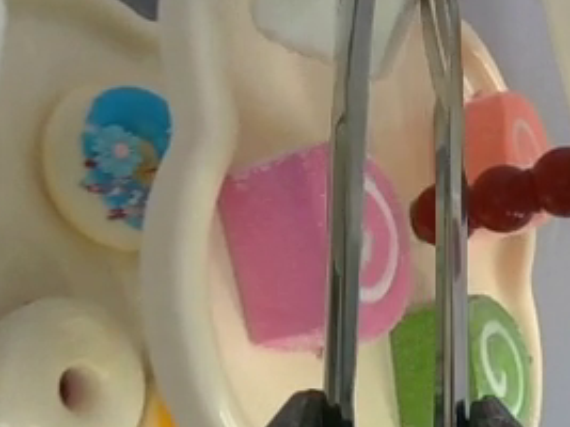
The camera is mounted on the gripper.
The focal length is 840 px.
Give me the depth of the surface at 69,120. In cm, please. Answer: Estimated at 35 centimeters.
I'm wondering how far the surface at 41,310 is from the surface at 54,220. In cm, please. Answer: About 5 centimeters, straight-line.
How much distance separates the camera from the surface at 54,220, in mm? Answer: The depth is 357 millimeters.
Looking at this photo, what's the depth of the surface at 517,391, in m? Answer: It's about 0.30 meters away.
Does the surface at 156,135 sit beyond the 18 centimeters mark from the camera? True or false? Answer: True
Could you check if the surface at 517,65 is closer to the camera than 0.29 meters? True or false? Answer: False
